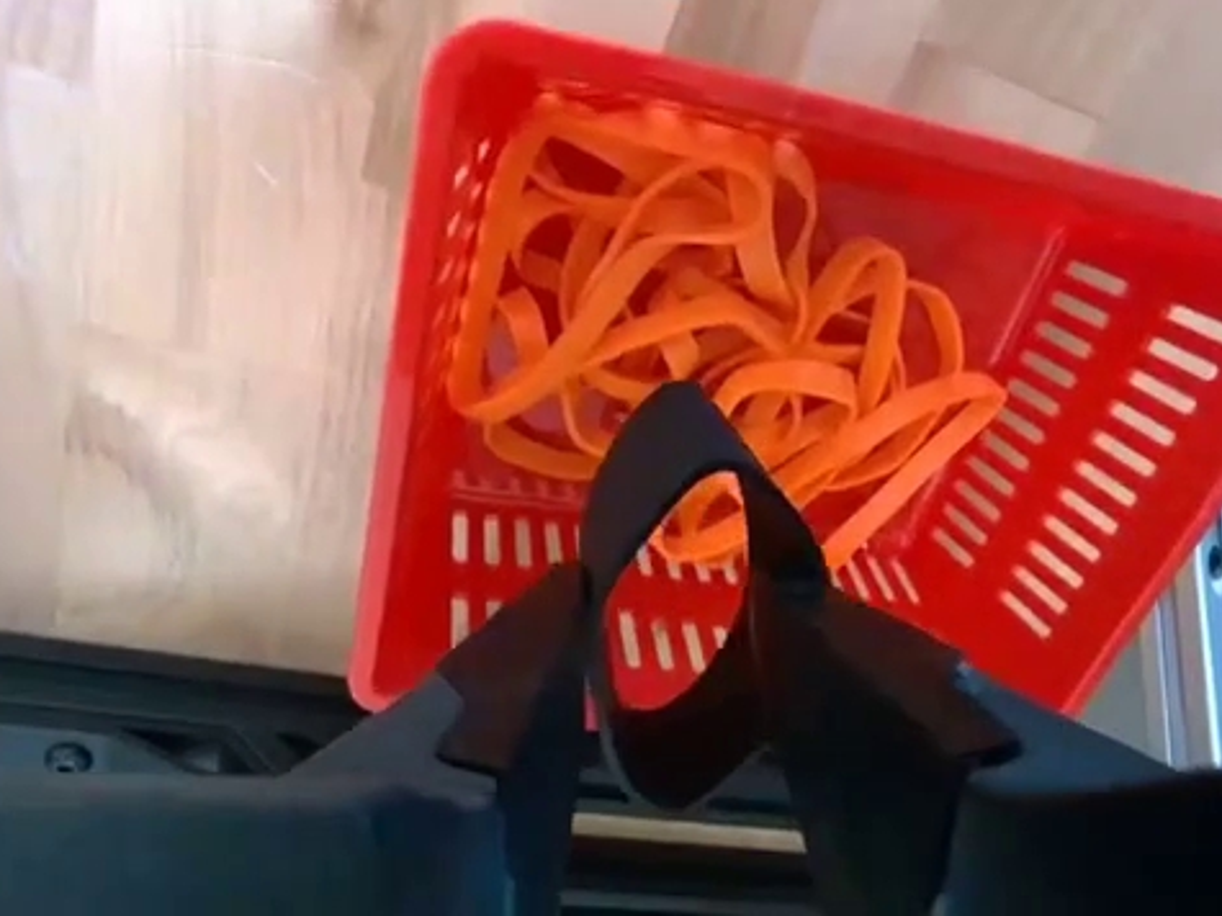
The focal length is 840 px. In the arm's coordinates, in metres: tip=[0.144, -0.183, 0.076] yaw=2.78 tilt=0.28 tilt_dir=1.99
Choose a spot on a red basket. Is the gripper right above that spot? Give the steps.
Red basket: at (1158, 302)
Spot straight below the gripper: (579, 406)
Gap right in the image ≈ 0.113 m
Gap up in the image ≈ 0.016 m
Image right, in the arm's axes = (cos(yaw), sin(yaw)) = (cos(2.78), sin(2.78)) = (-0.935, 0.354)
Image up, in the arm's axes = (-sin(yaw), cos(yaw)) = (-0.354, -0.935)
Move = gap right * image right + gap up * image up = 0.113 * (-0.935, 0.354) + 0.016 * (-0.354, -0.935) = (-0.111, 0.025) m
Target = tip + move = (0.144, -0.183) + (-0.111, 0.025) = (0.033, -0.158) m
Length of the move = sqrt((-0.111)^2 + 0.025^2) = 0.114 m
Lined up (within 0.02 m)? 0.114 >= 0.02, so no
